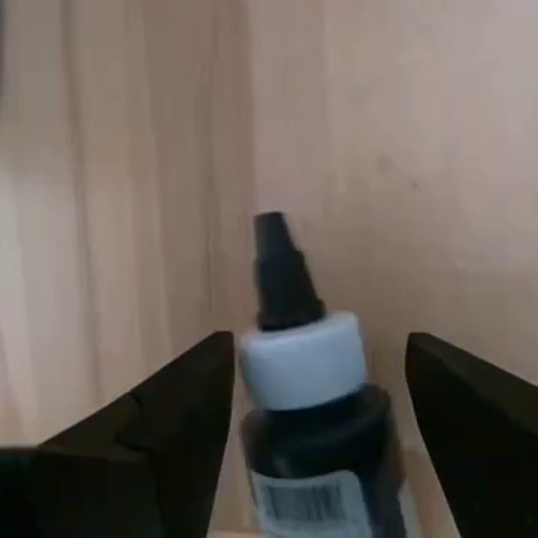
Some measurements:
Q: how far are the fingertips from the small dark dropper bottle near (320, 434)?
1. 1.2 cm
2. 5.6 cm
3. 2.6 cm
3.
